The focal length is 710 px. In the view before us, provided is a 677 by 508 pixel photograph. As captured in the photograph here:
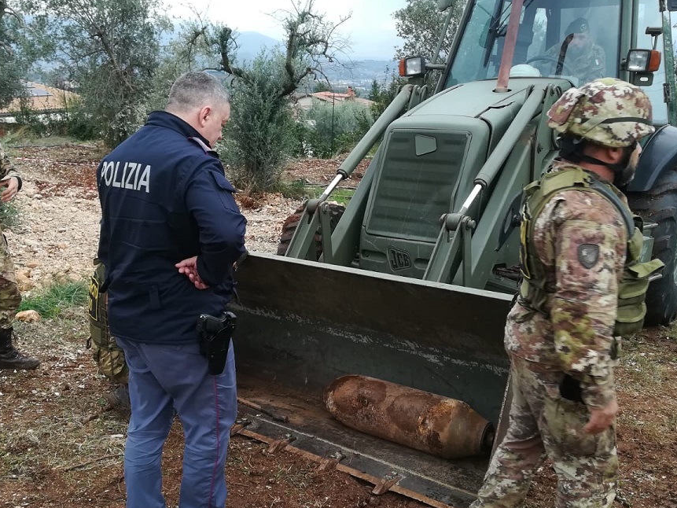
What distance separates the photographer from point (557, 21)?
16.2ft

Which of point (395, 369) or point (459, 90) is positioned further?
point (459, 90)

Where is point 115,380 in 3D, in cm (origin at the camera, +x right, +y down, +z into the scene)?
(-130, 73, 402)

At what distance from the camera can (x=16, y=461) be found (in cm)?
357

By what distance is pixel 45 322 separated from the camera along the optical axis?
5.57 m

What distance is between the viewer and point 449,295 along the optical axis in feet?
10.9

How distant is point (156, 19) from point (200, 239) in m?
14.3

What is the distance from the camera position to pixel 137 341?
2.67 metres

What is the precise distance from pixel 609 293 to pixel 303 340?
81.0 inches

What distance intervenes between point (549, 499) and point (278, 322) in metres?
1.72

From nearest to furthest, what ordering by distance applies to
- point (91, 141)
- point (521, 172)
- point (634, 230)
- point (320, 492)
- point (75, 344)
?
point (634, 230), point (320, 492), point (521, 172), point (75, 344), point (91, 141)

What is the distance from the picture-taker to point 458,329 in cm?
341

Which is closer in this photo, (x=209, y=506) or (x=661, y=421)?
(x=209, y=506)

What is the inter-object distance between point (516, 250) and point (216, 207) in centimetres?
227

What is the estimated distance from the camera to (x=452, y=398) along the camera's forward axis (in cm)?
352

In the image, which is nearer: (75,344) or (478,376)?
(478,376)

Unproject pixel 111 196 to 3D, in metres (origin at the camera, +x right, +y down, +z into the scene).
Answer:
(-0.87, -0.22, 2.67)

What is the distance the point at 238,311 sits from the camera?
4.26 meters

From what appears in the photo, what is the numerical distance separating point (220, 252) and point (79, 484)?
1638mm

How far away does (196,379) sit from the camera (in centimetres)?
269

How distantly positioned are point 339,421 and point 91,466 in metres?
1.31

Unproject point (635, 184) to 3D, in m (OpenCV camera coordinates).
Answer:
(2.02, -0.47, 5.00)

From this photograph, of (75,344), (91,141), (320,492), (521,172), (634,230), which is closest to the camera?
(634,230)
